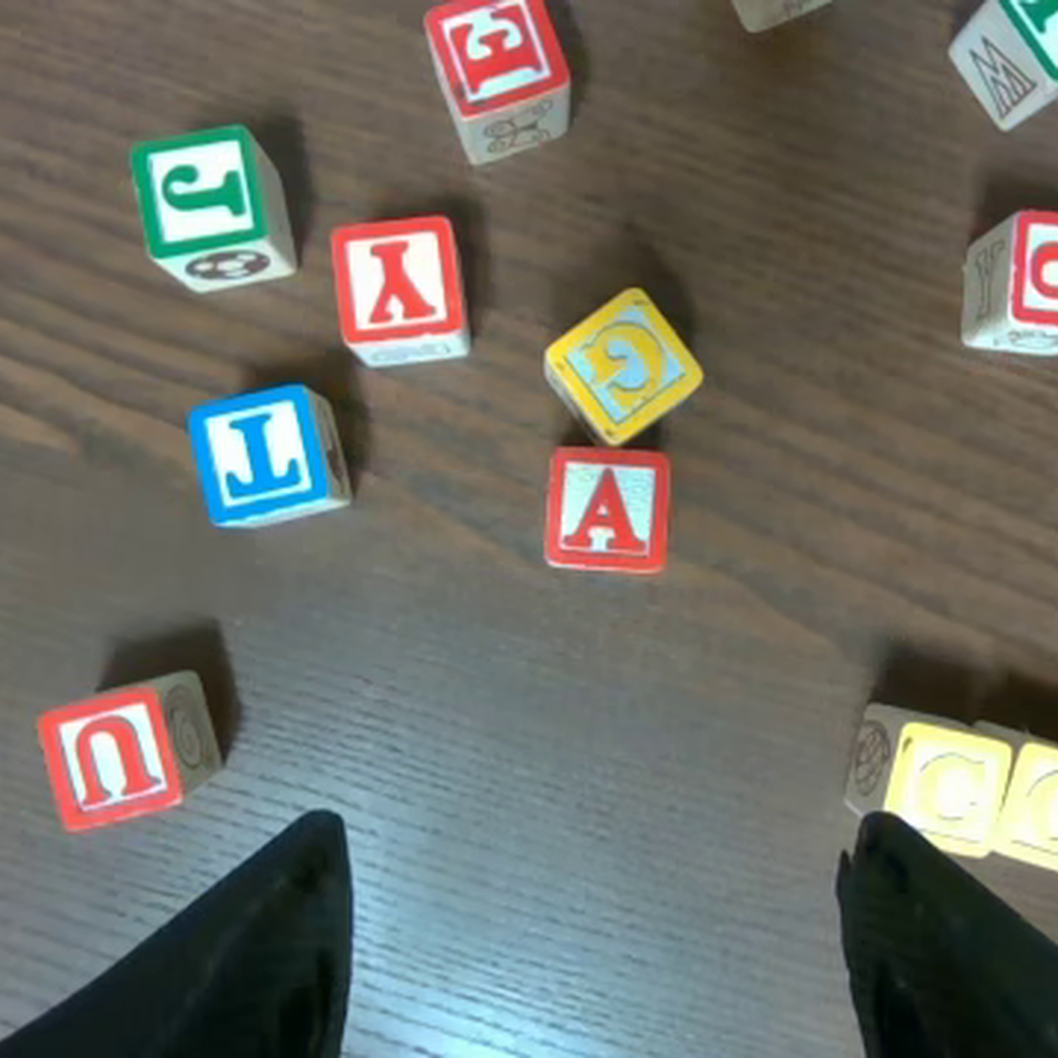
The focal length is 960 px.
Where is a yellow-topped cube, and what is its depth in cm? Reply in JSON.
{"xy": [621, 365], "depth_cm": 24.1}
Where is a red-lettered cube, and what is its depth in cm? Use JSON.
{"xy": [398, 260], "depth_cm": 23.8}
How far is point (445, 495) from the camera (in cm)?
26.8
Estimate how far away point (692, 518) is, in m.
0.27
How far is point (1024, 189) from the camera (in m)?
0.28
